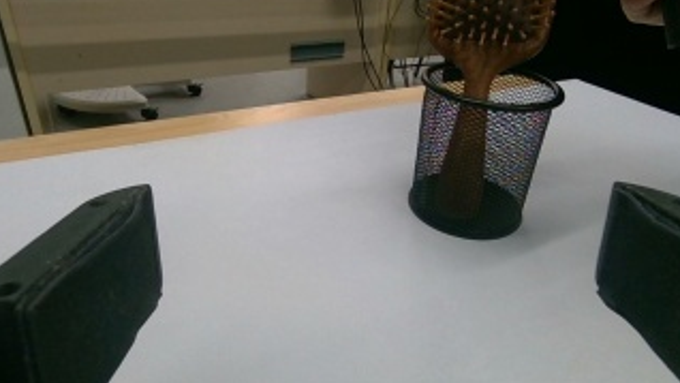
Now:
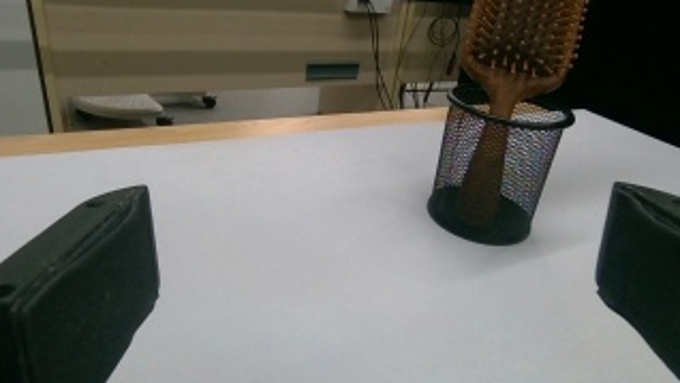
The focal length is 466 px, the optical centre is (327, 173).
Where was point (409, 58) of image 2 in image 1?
[396, 33]
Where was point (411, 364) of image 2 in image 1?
out of view
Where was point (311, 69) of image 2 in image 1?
[295, 50]
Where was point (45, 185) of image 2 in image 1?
out of view
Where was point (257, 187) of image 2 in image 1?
[221, 188]
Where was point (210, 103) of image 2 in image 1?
[196, 91]
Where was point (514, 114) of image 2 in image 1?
[492, 92]
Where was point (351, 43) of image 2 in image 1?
[335, 21]
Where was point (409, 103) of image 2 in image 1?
[398, 80]
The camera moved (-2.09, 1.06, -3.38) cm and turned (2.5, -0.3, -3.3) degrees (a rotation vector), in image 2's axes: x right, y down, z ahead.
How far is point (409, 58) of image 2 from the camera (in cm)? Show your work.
Match in image 1: (396, 33)
Lens distortion: small
Corrected for the turn = (396, 33) rotated by (-2.5, 0.3, 3.3) degrees = (405, 59)
Parallax in x = 405 − 409 = -4 px, too small to triangulate
Depth by eye ≈ 175.7 cm
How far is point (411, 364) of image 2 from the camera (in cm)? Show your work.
Match in image 1: out of view, so can't triangulate
Depth by eye ≈ 23.7 cm
